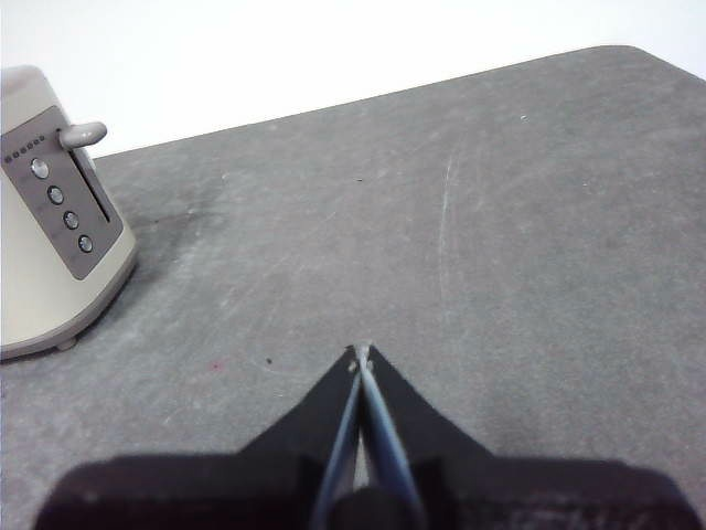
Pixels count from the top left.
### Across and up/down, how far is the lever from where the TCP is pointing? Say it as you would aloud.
Left: twenty centimetres, up: three centimetres.

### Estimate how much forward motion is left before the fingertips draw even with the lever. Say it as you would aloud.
Twenty-seven centimetres.

